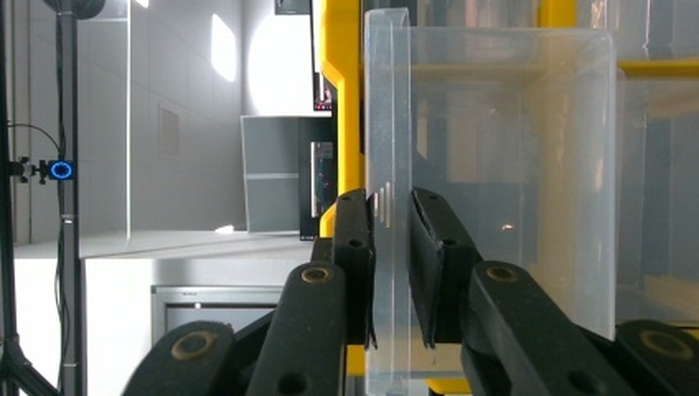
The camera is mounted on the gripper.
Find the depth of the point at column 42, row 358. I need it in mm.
1360 mm
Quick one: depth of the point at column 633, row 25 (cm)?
15.5 cm
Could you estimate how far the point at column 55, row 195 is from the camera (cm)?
189.7 cm
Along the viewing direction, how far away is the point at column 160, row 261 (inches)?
53.7 in
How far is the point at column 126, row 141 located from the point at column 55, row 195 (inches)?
26.5 in
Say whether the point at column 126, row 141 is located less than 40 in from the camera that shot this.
No
